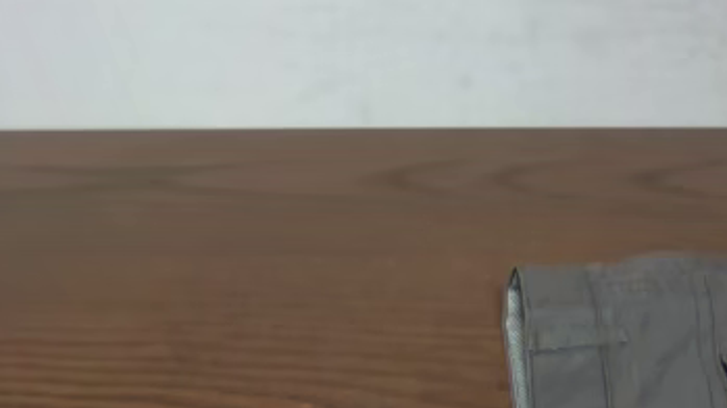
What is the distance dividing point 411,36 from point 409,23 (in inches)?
0.40

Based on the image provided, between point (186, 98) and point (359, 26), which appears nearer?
point (359, 26)

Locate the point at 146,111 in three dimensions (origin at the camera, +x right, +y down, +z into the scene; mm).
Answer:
(-190, -81, 619)

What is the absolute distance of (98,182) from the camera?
54.3 centimetres

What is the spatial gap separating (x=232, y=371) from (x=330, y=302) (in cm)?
7.1

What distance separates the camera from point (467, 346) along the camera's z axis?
353 millimetres

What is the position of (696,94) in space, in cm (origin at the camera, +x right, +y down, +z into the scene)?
(28.7, -9.4, 56.3)

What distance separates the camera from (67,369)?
14.12 inches

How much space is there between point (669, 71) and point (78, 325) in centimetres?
48.5

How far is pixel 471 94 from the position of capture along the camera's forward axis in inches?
22.94

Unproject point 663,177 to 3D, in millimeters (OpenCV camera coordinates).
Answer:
(230, -20, 503)

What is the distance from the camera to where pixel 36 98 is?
62.3 cm

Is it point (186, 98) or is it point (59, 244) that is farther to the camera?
point (186, 98)

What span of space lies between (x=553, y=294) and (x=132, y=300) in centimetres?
24.6

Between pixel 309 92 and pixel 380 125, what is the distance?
0.222ft

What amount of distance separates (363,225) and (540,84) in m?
0.22

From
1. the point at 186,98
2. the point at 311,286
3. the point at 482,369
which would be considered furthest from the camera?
the point at 186,98

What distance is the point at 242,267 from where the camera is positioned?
0.43m

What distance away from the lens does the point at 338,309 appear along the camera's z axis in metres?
0.39

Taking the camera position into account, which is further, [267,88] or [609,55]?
[267,88]

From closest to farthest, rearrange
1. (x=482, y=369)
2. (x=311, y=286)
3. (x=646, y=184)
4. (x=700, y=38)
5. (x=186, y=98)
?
(x=482, y=369), (x=311, y=286), (x=646, y=184), (x=700, y=38), (x=186, y=98)

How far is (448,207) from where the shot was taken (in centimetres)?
48.2

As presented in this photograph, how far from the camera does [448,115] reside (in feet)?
1.95
